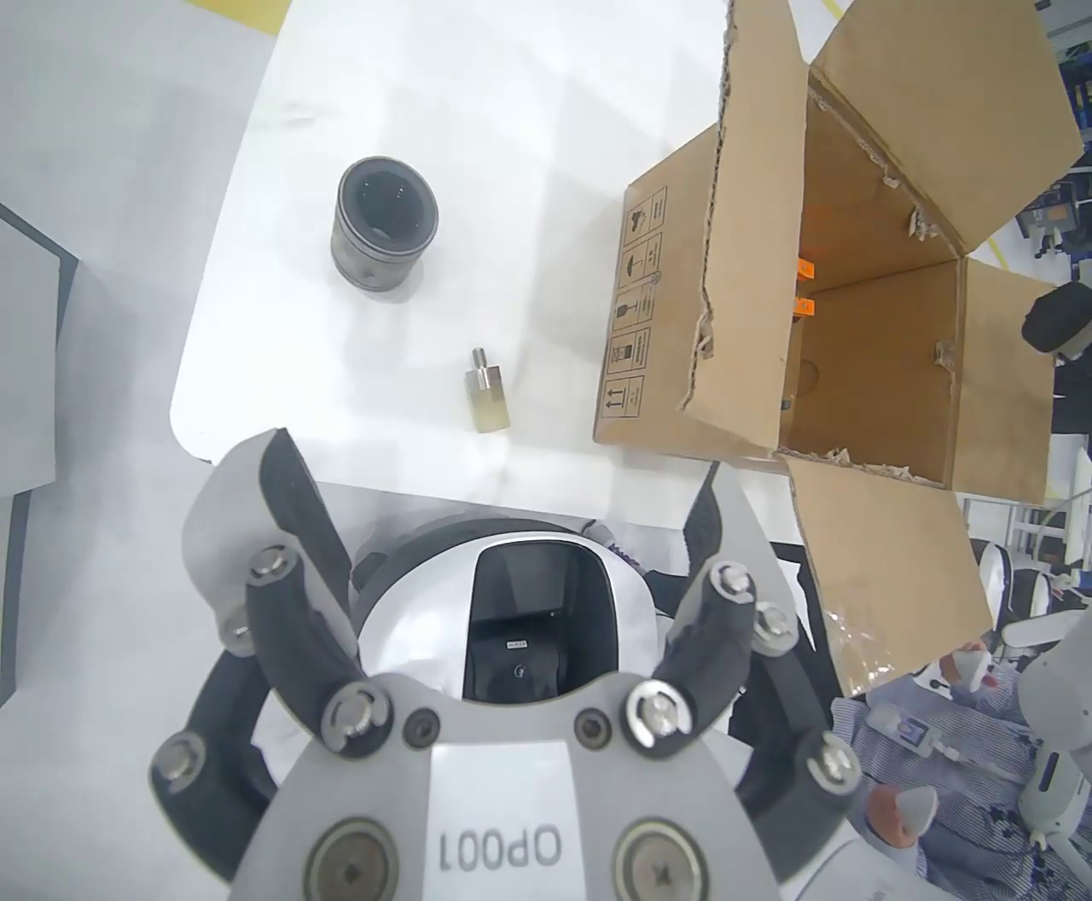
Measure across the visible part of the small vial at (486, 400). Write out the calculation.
Physical size ≈ 6.2 cm
Edge pixels: (477, 348), (492, 432)
Size in pixels = √((492 - 477)² + (432 - 348)²) = 85 px
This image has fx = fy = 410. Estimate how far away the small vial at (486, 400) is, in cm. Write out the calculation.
Distance = focal length × physical size / size in pixels = 410 × 6.2 / 85 = 29.9 cm
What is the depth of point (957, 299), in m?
0.367
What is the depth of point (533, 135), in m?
0.321
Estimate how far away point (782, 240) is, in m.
0.177
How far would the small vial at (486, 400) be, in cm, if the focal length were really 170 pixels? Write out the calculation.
Distance = focal length × physical size / size in pixels = 170 × 6.2 / 85 = 12.4 cm
